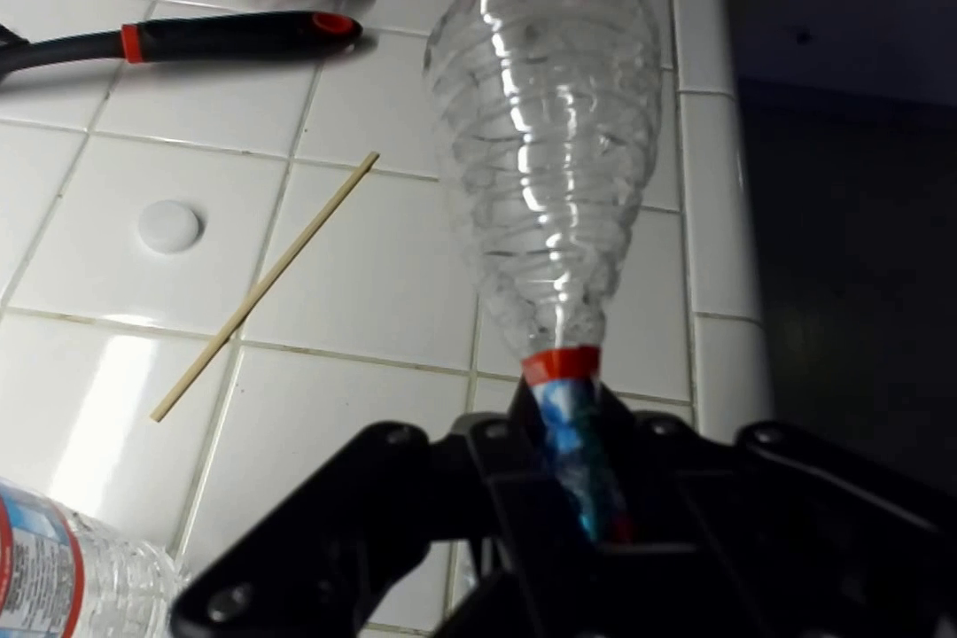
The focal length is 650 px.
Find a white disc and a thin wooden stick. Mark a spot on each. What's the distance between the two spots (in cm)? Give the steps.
White disc: pixel (169, 229), depth ≈ 34.3 cm
Thin wooden stick: pixel (265, 285), depth ≈ 32.9 cm
Offset across the image ≈ 6.2 cm
Depth offset = 34.3 − 32.9 = 1.4 cm
Straight-line distance = √(offset across the image² + depth offset²) = √(6.2² + 1.4²) = 6.4 cm
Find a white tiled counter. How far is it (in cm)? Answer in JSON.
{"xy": [354, 291], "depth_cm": 33.0}
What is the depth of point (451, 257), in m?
0.342
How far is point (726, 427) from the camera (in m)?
0.302
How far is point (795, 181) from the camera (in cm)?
153.1
